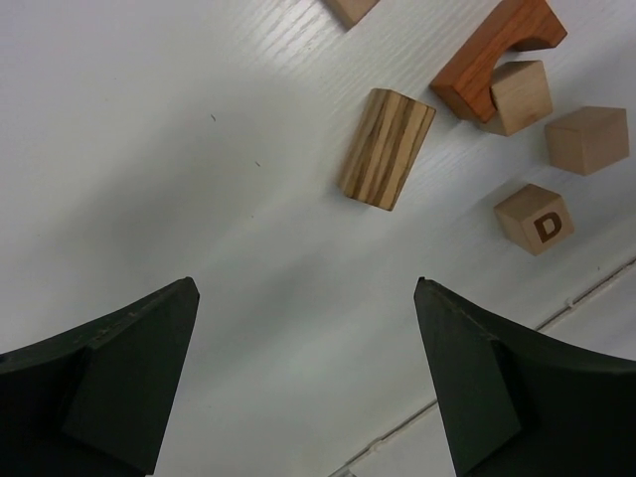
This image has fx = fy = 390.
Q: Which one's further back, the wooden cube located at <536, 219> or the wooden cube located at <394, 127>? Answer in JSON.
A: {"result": "wooden cube located at <536, 219>"}
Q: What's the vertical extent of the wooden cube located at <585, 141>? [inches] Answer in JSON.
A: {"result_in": 1.2}
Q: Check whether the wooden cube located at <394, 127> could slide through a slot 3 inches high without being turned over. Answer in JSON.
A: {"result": true}
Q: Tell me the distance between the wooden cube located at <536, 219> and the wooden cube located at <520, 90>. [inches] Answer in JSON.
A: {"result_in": 3.1}
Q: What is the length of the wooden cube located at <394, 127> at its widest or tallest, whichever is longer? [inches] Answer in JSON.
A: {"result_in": 2.3}
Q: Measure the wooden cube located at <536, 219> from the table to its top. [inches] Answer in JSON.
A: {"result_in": 1.2}
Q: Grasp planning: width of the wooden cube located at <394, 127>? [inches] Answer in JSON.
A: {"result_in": 1.4}
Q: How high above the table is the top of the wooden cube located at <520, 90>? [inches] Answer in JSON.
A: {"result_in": 1.2}
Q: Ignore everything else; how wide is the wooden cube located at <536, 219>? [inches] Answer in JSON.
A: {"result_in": 1.6}
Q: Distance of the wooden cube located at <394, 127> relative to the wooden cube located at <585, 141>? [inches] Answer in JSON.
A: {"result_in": 4.5}
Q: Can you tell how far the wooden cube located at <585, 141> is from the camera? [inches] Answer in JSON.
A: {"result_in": 8.7}
